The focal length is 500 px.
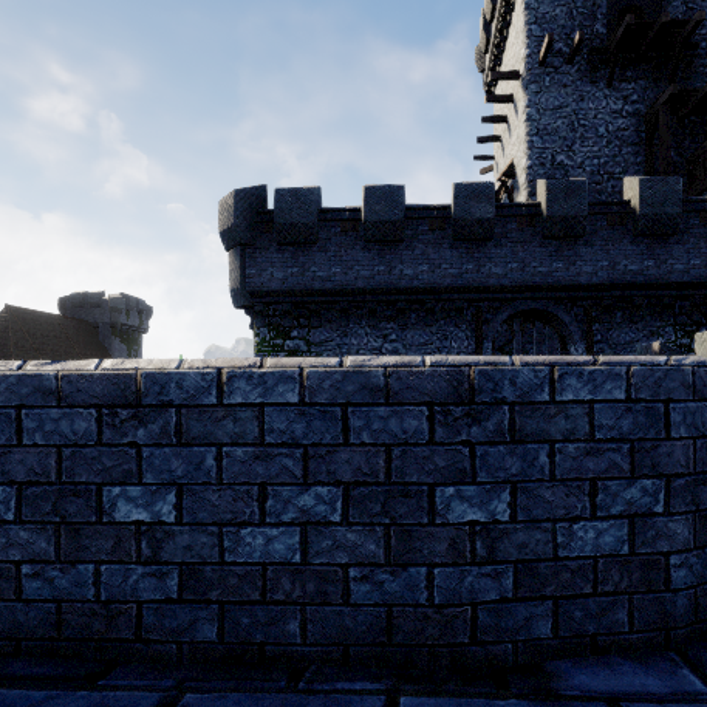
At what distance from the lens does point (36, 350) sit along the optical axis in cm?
5143

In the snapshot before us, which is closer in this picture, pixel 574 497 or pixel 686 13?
pixel 574 497

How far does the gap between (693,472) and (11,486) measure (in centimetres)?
238

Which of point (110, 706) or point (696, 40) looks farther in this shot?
point (696, 40)

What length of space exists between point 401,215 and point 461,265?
2600 millimetres

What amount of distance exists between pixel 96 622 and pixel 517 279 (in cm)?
1642

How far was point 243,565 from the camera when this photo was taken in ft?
5.43

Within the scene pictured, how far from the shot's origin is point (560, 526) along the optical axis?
158 centimetres

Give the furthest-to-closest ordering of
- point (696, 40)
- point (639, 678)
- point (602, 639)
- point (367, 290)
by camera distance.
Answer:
point (696, 40), point (367, 290), point (602, 639), point (639, 678)

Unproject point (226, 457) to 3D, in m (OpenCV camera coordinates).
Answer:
(-0.42, 0.35, 1.69)

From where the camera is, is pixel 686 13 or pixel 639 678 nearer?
pixel 639 678

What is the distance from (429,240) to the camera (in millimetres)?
16966

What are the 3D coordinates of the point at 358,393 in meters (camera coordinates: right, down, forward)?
(0.02, 0.14, 1.64)

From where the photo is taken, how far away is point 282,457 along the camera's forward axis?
1.66 m

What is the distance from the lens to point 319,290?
57.1 feet

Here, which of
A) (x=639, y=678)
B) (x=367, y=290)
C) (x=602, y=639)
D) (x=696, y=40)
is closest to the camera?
(x=639, y=678)

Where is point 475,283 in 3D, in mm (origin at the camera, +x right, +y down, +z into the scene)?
(4192, -2331, 16593)

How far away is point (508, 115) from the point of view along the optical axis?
2610 cm

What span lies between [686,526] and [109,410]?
80.2 inches

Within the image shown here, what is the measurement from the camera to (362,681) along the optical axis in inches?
59.0

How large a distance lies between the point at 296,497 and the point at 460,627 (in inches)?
27.0

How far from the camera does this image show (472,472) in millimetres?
1583

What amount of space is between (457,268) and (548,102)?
1079 centimetres
